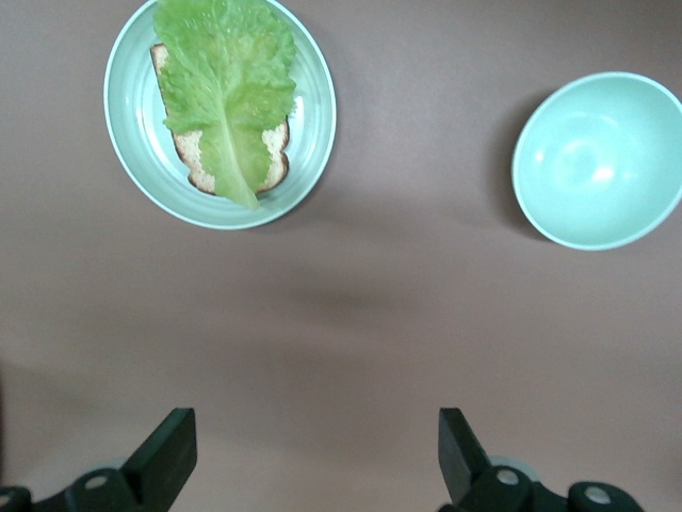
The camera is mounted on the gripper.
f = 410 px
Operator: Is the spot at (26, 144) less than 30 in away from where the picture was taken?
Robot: yep
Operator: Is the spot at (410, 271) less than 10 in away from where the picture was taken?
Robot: nope
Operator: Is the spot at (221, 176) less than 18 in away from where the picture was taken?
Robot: yep
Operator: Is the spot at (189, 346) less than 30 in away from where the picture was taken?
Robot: yep
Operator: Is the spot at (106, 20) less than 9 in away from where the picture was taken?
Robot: nope
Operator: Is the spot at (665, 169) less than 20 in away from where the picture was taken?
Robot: yep
